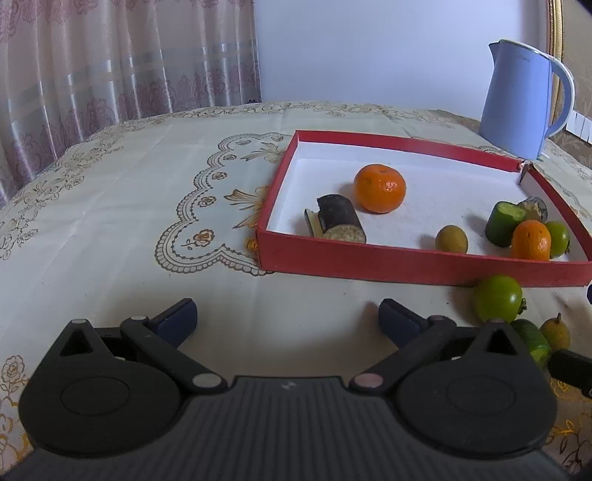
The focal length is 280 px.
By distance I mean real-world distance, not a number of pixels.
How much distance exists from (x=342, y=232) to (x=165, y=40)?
926 millimetres

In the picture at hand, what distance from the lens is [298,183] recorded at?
0.864ft

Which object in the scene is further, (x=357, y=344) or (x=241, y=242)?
(x=241, y=242)

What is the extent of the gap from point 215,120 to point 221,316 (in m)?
0.407

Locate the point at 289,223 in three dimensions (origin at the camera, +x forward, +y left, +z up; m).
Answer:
(0.216, 0.000, 0.009)

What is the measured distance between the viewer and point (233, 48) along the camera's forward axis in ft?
3.265

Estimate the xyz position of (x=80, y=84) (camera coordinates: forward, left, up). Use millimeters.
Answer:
(530, 596, 431)

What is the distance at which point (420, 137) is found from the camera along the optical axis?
0.382 m

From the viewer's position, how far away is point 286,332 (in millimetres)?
144

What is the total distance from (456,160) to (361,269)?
0.222m

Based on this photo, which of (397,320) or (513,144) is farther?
(513,144)

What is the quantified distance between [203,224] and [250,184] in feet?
0.236

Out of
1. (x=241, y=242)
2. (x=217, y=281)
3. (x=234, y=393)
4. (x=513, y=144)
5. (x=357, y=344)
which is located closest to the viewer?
(x=234, y=393)

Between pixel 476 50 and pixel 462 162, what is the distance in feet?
2.984

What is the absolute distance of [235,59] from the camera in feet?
3.413

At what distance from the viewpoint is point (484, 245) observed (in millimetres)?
189

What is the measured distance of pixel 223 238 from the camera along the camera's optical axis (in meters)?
0.205

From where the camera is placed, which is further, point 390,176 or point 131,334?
point 390,176

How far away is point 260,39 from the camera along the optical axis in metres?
1.017

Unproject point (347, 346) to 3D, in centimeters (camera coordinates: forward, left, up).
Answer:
(13.5, -3.1, -5.9)

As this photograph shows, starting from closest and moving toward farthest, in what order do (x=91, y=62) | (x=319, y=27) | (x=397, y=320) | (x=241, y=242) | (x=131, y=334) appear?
(x=131, y=334) → (x=397, y=320) → (x=241, y=242) → (x=91, y=62) → (x=319, y=27)

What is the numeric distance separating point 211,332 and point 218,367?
2.3cm

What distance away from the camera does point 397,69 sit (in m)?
0.896
